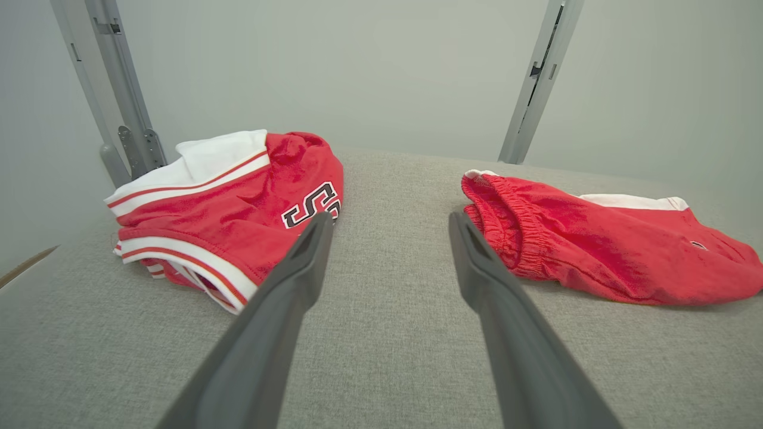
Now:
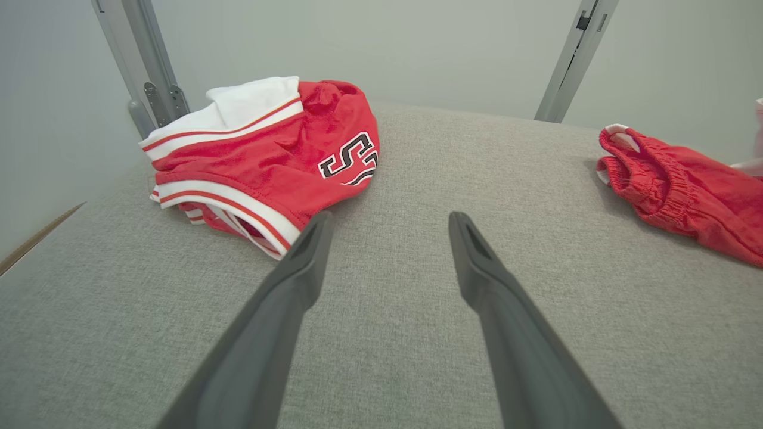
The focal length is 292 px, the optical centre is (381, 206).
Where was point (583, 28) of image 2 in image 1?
[536, 77]
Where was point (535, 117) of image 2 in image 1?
[498, 159]
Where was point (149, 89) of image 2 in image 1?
[123, 132]
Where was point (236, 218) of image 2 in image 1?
[195, 274]
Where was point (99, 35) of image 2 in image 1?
[75, 83]
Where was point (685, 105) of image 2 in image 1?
[634, 142]
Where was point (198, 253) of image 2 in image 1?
[158, 308]
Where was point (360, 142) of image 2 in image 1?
[324, 191]
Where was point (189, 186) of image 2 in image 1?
[151, 243]
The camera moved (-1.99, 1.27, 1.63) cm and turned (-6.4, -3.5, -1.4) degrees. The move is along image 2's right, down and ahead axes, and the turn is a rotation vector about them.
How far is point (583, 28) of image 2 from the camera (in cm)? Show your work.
In image 1: (536, 77)
Lens distortion: small
Without the rotation = (536, 77) rotated by (6.4, 3.5, 1.4) degrees = (574, 35)
Shift in x = 574 - 583 = -9 px, too small to triangulate
Estimated depth ≈ 62.7 cm
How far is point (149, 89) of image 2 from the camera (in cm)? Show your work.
In image 1: (123, 132)
Lens distortion: too large to triangulate
Estimated depth ≈ 71.3 cm
